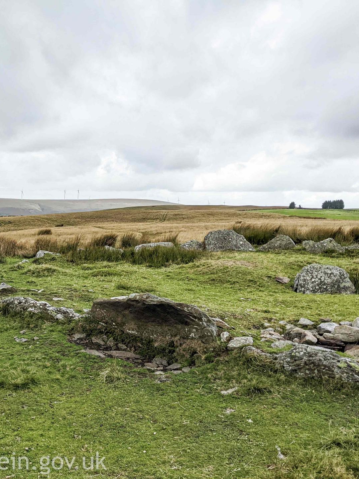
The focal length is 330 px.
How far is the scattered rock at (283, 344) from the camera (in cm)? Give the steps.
Edge pixels: (271, 346), (293, 343)
Physical span ≈ 37.6 cm
Apparent span = √((293 - 271)² + (346 - 343)²) = 22 px
Distance = focal length · physical span / apparent span = 330 · 37.6 / 22 = 564.0 cm
